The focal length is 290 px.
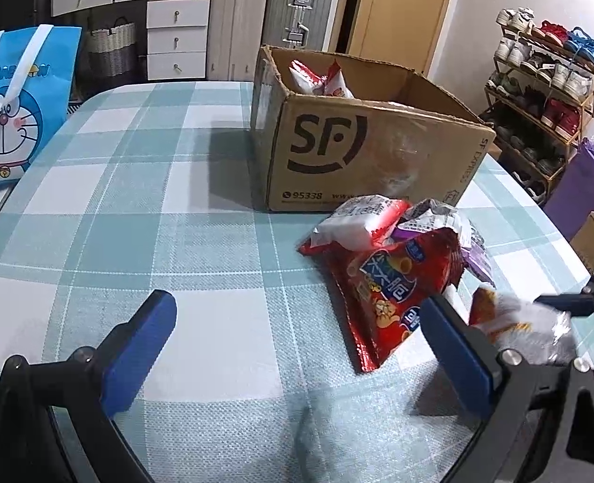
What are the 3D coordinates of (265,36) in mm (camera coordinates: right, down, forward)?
(-201, -1237, 1447)

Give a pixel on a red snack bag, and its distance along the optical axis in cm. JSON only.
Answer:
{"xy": [394, 291], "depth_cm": 17.5}

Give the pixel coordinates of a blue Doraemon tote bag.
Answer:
(10, 102)

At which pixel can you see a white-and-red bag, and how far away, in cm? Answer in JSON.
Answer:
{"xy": [361, 223], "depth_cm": 19.7}

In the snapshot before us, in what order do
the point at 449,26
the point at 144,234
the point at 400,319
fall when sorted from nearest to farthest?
the point at 400,319 < the point at 144,234 < the point at 449,26

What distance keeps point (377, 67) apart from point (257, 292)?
303mm

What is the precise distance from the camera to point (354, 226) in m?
0.201

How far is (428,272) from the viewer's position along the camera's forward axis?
0.542 ft

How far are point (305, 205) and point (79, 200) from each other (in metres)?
0.220

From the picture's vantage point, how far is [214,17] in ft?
4.174

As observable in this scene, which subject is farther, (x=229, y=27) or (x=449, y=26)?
(x=449, y=26)

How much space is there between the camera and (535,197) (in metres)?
1.279

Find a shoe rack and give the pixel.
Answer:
(543, 102)

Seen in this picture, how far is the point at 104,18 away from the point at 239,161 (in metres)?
1.956

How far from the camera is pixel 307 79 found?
261mm

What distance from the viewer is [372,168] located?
231mm

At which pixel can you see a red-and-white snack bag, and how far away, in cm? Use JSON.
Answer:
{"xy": [320, 80], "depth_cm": 26.7}

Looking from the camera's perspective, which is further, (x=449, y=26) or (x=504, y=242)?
(x=449, y=26)

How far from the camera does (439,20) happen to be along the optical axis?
2.005m

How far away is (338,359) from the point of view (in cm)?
17.5

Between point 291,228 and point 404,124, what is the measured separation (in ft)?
0.417

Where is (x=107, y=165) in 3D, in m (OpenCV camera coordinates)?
(-0.211, -0.078, 0.264)

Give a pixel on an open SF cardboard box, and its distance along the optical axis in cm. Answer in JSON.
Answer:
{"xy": [368, 149], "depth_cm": 21.5}
